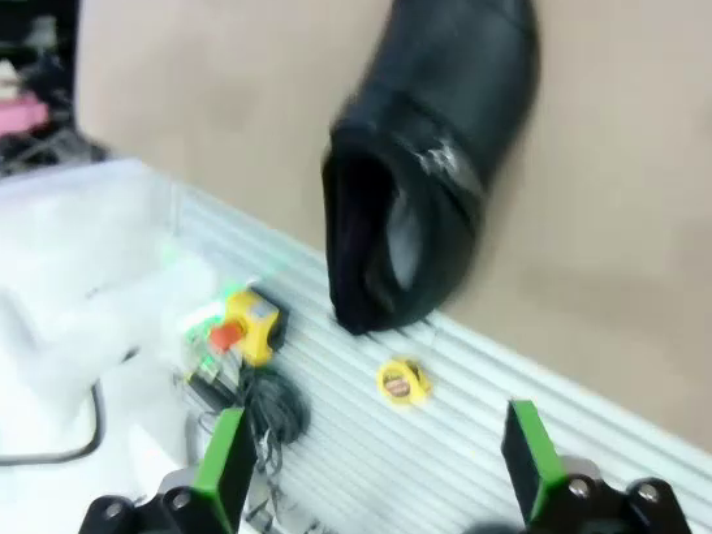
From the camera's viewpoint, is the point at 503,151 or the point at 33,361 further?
the point at 33,361

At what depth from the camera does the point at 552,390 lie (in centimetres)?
44.9

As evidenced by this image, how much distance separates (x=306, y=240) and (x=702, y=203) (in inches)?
11.89

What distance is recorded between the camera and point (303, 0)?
0.33 metres

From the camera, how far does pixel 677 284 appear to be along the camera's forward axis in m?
0.23

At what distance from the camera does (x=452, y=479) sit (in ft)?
1.87

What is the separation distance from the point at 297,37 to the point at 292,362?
18.65 inches

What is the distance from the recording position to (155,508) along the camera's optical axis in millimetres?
94

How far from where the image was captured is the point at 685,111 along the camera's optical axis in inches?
8.08

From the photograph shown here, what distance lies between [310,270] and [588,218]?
0.40 m

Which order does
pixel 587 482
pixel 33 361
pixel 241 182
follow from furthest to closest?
1. pixel 33 361
2. pixel 241 182
3. pixel 587 482

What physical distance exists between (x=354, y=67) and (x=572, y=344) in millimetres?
246

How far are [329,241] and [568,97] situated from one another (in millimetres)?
164

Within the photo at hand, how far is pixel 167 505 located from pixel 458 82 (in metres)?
0.23

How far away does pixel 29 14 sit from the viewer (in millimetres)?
1051

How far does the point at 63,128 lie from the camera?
8.949ft

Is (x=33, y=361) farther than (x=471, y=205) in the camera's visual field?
Yes

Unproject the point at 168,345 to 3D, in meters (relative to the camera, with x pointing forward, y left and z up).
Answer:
(0.677, 0.286, -0.118)

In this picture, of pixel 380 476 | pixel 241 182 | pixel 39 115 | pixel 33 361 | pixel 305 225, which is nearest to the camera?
pixel 305 225

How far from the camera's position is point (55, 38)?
45.86 inches

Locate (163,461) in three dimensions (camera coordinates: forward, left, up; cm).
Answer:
(92.2, 42.7, -42.4)

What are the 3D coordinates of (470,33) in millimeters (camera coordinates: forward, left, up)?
(227, -60, 125)

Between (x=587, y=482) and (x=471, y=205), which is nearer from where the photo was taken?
(x=587, y=482)
